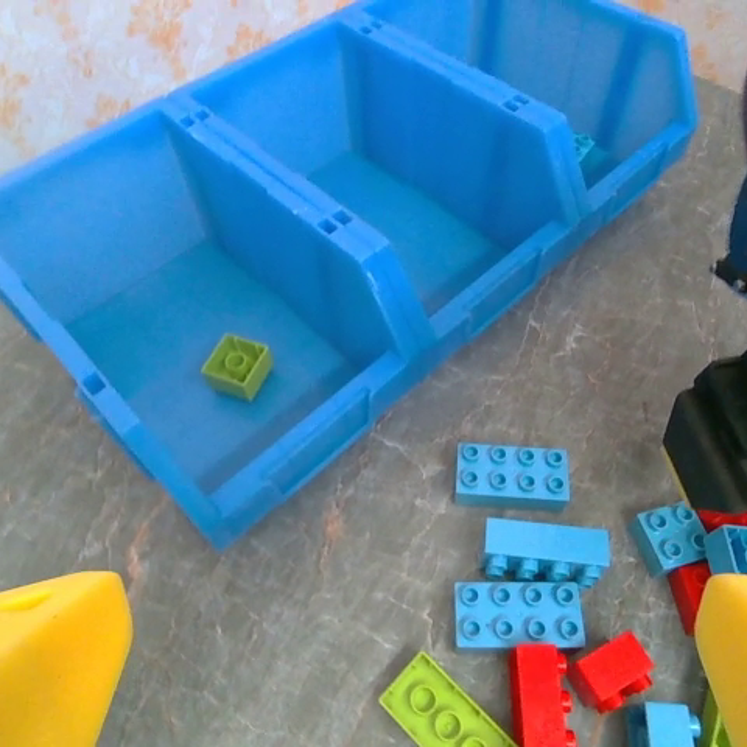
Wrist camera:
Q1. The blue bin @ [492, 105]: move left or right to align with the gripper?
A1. left

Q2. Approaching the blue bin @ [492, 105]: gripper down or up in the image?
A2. up

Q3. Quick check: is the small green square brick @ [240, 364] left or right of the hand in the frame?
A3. left

